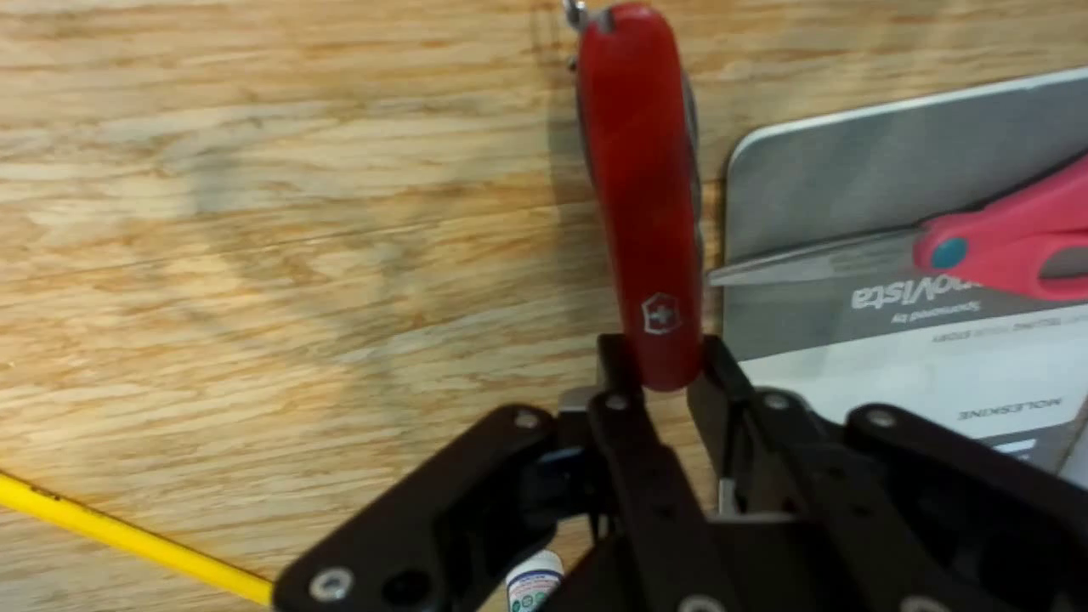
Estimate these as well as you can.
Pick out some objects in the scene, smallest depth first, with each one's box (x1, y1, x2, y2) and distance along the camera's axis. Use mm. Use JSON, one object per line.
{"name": "pink scissors", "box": [710, 156, 1088, 301], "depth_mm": 172}
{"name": "yellow pencil", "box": [0, 473, 272, 607], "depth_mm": 191}
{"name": "gray notebook", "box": [723, 68, 1088, 471], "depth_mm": 211}

